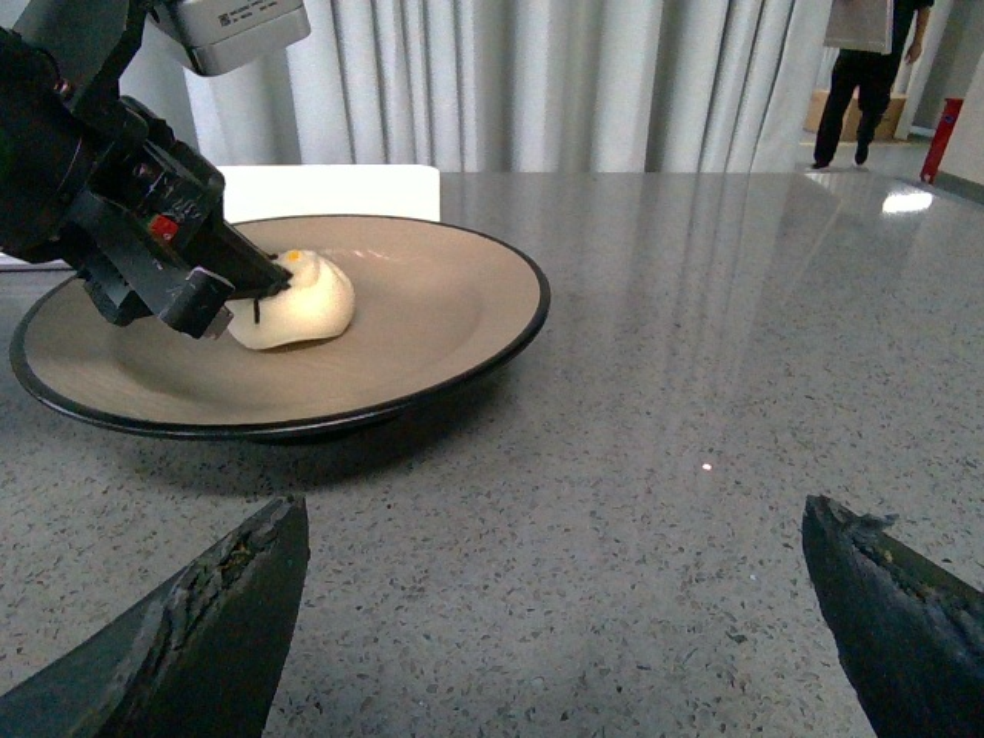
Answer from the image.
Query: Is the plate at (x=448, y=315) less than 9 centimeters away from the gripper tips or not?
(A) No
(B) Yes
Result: A
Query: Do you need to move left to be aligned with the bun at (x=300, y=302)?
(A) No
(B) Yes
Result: B
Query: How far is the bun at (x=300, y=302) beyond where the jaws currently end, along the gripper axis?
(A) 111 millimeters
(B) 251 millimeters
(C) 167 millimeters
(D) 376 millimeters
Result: C
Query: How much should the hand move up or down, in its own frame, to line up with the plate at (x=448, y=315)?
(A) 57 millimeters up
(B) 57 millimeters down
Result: B
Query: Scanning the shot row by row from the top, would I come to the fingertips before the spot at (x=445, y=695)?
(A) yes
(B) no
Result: A
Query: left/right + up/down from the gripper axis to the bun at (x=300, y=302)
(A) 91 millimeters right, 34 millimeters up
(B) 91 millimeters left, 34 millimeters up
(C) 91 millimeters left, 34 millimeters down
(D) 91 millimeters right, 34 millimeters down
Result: C
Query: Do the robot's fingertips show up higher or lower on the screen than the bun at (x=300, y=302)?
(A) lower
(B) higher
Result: A
